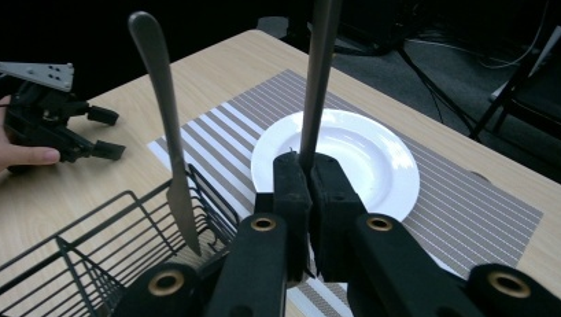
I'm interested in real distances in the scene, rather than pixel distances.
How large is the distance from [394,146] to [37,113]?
454 millimetres

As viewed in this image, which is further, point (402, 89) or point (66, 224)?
point (402, 89)

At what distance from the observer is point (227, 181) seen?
40.4cm

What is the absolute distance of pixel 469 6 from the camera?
5.884ft

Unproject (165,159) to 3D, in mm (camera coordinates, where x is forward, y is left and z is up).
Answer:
(429, 167, -2)

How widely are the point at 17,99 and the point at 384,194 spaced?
1.494ft

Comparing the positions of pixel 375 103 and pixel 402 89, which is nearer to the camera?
pixel 375 103

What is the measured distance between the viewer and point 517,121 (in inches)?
54.71

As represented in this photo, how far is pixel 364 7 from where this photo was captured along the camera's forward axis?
1.644 metres

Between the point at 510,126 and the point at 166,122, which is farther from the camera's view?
the point at 510,126

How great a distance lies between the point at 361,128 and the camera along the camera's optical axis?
429 mm

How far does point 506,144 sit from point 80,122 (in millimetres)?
1539

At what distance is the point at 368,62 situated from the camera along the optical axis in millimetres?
1732

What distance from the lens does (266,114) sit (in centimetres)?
49.3

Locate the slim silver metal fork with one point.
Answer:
(320,74)

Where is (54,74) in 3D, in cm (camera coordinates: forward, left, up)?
(34.7, 26.9, 10.0)

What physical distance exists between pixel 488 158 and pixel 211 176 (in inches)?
15.76

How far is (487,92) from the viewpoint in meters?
1.553
